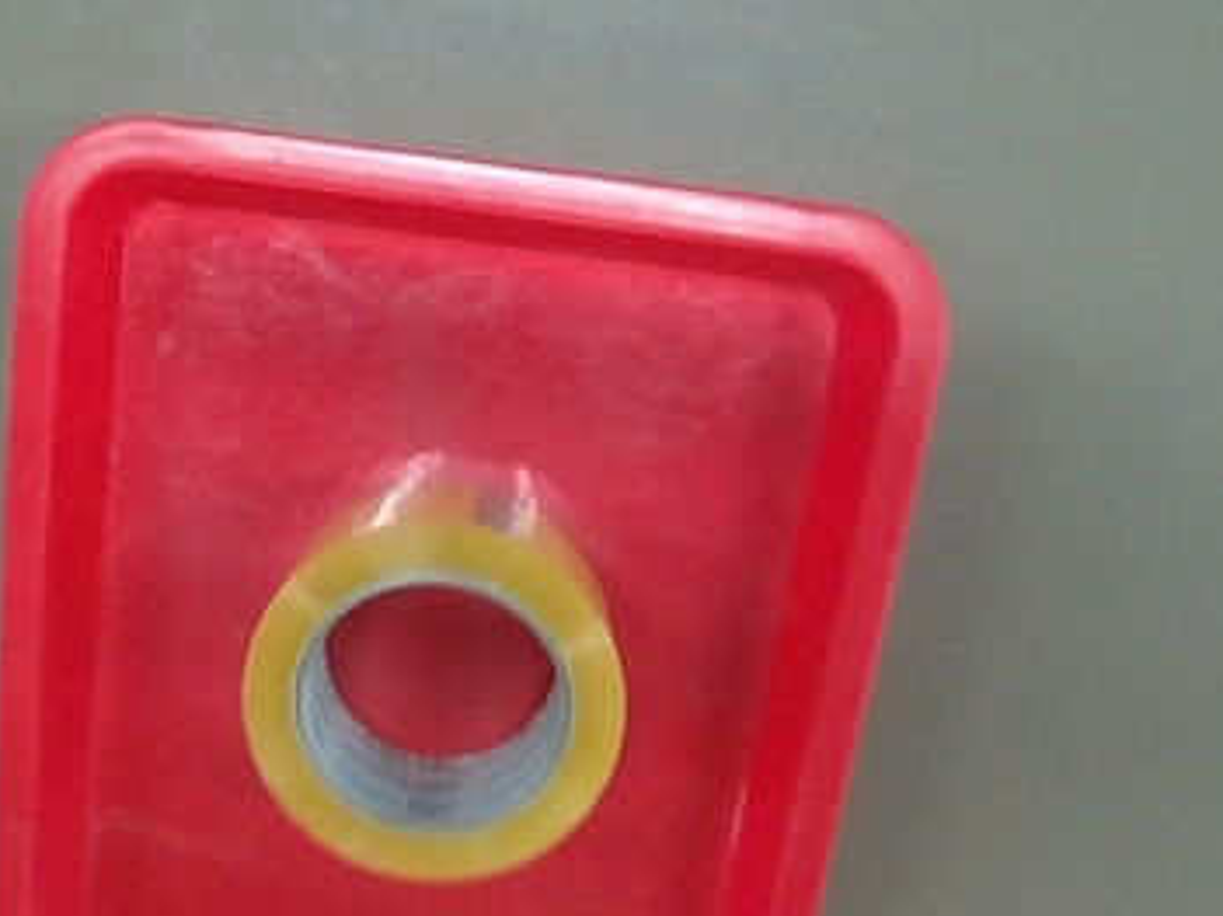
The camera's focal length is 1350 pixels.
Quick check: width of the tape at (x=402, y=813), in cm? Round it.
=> 11 cm
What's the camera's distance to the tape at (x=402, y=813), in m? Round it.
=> 0.41 m
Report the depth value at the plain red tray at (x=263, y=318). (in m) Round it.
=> 0.42 m
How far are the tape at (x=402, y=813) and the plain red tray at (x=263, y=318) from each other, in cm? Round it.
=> 16 cm
